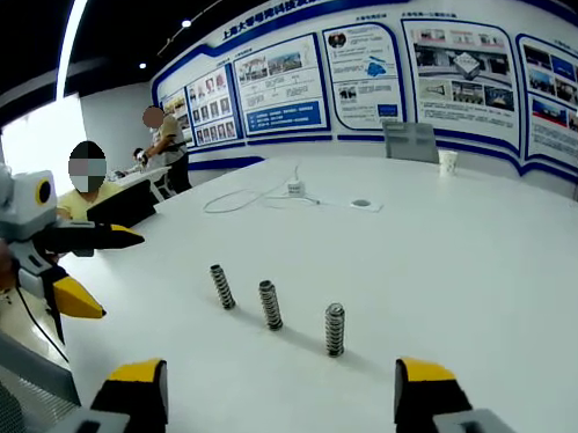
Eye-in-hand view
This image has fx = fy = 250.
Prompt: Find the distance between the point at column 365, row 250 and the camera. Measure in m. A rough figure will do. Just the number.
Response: 0.35

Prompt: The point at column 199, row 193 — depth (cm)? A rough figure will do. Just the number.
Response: 82

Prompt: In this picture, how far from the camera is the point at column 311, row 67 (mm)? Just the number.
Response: 2123

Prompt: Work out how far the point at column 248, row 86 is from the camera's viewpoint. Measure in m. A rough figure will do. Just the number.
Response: 2.66

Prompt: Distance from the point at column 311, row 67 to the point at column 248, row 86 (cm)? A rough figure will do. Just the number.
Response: 89

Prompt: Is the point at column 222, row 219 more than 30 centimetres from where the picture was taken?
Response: yes

